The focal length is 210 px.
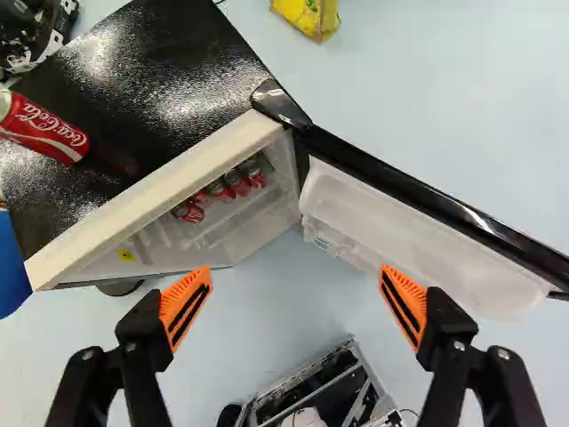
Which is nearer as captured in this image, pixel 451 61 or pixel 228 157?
pixel 228 157

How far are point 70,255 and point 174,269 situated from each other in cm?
29.3

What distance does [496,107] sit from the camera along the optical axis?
1142 mm

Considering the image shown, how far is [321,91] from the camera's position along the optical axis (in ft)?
4.029

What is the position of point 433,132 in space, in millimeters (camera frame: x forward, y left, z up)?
(1135, -755, 481)

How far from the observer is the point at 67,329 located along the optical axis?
3.561 ft

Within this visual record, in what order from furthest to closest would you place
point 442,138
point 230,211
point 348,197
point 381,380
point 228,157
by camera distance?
point 442,138, point 381,380, point 230,211, point 348,197, point 228,157

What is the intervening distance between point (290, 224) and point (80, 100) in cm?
83.3

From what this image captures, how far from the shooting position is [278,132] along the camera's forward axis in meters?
0.314

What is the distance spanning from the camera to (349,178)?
32.1 centimetres

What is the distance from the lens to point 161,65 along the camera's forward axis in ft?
1.117

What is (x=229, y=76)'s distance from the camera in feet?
1.073

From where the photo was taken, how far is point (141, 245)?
0.505m

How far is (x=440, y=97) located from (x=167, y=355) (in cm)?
158.7

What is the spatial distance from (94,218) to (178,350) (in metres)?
1.002

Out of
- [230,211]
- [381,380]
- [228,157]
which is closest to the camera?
[228,157]

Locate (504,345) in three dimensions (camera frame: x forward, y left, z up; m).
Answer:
(0.921, -0.949, -0.553)

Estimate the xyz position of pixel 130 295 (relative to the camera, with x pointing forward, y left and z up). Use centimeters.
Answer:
(108.9, 84.2, -38.0)

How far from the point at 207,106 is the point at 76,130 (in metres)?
0.200

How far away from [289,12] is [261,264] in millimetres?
1509

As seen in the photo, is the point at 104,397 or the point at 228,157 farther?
the point at 228,157

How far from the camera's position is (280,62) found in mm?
1283

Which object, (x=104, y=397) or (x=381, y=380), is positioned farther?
(x=381, y=380)
